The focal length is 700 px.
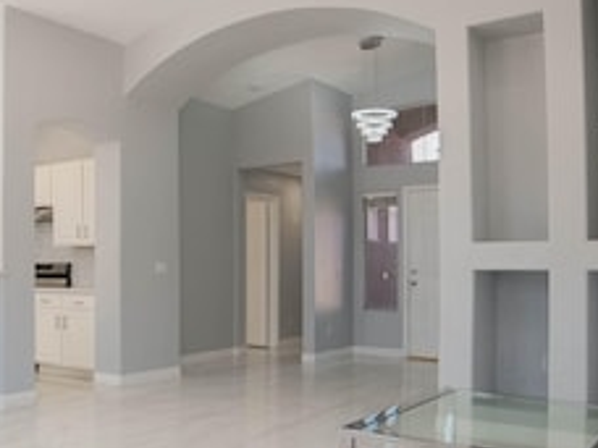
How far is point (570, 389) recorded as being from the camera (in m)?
4.60

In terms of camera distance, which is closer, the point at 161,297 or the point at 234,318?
the point at 161,297

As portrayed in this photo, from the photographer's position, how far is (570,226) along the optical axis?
4670 mm

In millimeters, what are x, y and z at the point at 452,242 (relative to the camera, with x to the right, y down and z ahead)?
(899, 129, 4954)

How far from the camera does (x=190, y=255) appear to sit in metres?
8.02

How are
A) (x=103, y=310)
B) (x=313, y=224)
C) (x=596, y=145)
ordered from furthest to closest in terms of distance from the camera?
(x=313, y=224), (x=103, y=310), (x=596, y=145)

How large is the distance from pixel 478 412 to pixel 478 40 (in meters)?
2.69

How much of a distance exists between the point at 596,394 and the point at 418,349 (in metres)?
4.49

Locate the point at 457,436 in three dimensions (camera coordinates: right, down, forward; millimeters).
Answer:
(557, 815, 2917)

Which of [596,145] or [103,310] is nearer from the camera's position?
[596,145]

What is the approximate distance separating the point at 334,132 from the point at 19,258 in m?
4.89

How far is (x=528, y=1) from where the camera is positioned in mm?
4857

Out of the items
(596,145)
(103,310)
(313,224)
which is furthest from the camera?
(313,224)

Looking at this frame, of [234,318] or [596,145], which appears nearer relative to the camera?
[596,145]

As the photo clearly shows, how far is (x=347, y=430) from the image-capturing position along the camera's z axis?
9.25 feet

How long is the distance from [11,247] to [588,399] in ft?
12.8

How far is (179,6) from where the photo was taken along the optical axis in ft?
19.4

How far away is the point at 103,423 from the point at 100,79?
10.0 feet

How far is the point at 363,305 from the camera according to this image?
9419 millimetres

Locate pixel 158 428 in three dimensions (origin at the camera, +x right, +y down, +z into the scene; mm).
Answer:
(-958, 1387, 4641)

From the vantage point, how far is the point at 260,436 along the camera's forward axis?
4.60m

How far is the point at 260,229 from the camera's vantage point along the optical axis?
9.54 metres

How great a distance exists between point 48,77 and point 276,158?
3.65 m
